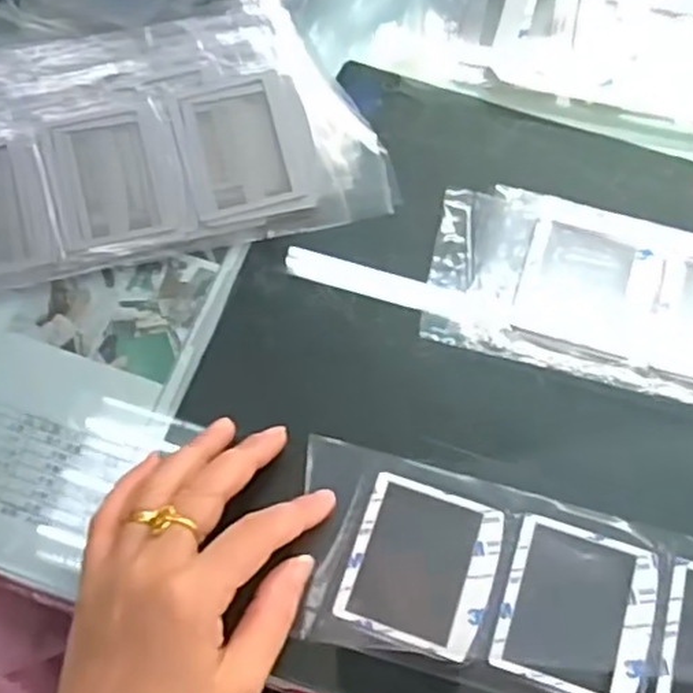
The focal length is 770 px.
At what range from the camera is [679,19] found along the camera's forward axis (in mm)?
440

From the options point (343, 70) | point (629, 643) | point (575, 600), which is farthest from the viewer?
point (343, 70)

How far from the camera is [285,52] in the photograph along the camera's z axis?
0.412 meters

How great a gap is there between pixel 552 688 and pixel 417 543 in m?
0.079

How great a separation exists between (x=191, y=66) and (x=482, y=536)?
0.907 ft

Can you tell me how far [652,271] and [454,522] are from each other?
15.8 cm

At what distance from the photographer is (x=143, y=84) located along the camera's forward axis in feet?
1.313

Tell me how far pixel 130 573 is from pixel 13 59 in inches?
11.23

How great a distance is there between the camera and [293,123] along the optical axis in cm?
40.2

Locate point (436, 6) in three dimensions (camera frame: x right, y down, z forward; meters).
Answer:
(0.052, -0.199, 0.455)

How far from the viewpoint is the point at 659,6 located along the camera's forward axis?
445 mm

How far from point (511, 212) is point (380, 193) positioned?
69 mm

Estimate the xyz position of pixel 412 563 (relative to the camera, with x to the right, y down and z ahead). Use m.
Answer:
(0.029, 0.095, 0.337)

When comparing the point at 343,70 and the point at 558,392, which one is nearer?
the point at 558,392

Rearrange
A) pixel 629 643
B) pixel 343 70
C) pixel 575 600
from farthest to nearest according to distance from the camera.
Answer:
pixel 343 70
pixel 575 600
pixel 629 643

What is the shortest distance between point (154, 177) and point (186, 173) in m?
0.017

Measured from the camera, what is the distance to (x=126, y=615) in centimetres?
28.8

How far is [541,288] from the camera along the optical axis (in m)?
0.381

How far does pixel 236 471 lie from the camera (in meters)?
0.330

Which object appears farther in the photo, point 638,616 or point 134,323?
point 134,323

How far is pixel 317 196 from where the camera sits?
402 mm

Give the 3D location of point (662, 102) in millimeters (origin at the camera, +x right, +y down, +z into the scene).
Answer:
(174, -135, 432)
